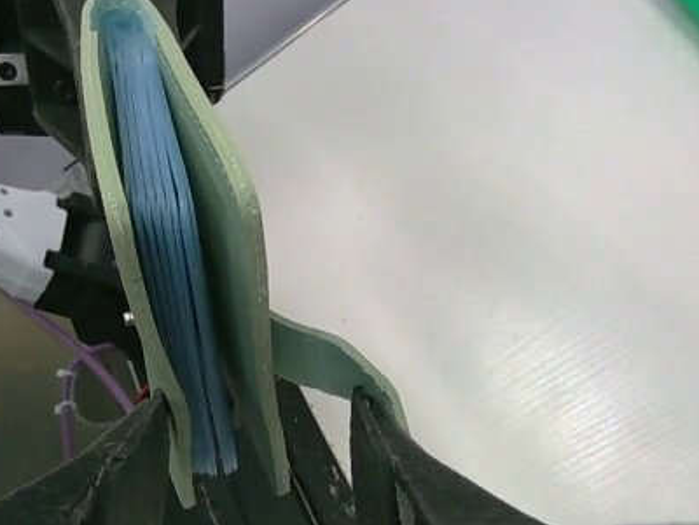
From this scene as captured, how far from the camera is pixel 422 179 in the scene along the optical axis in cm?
55.7

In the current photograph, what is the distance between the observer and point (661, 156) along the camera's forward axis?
0.487 meters

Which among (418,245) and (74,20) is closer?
(74,20)

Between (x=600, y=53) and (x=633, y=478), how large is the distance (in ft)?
1.067

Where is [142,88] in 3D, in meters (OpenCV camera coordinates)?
(-0.039, -0.032, 0.128)

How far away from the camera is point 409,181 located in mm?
561

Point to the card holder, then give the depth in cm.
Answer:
(233, 273), 11.8 cm

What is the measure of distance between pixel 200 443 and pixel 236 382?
20 millimetres

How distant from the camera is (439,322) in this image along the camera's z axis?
48.5 cm

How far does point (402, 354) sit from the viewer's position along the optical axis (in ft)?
1.585

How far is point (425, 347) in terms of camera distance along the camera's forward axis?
1.572ft

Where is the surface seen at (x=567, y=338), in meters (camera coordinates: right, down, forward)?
(0.137, 0.049, 0.445)

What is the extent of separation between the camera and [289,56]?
0.702 m

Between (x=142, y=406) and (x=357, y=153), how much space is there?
483mm

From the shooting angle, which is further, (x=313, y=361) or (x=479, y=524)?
(x=313, y=361)

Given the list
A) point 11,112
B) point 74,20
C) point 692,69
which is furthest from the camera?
point 692,69

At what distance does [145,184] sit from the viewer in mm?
113

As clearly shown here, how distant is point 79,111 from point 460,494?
0.161m
